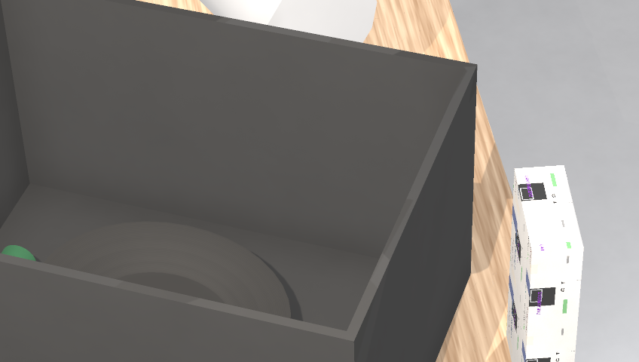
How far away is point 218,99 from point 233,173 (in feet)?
0.253

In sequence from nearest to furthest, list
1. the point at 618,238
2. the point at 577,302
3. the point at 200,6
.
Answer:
the point at 577,302, the point at 200,6, the point at 618,238

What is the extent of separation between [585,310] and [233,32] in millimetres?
1020

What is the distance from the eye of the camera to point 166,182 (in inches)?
68.99

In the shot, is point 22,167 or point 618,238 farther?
point 618,238

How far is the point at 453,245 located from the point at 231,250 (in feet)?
0.620

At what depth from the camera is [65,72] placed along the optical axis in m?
1.707

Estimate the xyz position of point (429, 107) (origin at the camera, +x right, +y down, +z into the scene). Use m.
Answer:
(0.085, -0.056, 1.603)

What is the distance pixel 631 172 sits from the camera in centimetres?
270.6

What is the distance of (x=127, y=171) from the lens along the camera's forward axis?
1760 millimetres

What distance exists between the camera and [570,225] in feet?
4.914

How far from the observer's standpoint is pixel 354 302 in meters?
1.692

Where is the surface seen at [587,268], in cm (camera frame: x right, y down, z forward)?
(32.9, 10.8, 257.6)

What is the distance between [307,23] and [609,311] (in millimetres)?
962

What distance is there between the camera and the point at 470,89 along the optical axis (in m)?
1.564

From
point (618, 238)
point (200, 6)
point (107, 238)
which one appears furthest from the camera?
point (618, 238)

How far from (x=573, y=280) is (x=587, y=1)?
1524mm

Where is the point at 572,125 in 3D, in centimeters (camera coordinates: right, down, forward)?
(33.5, -7.3, 277.8)

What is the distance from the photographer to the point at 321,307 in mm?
1689

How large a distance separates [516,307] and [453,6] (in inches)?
56.43

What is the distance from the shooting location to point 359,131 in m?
1.644

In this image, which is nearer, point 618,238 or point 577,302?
point 577,302
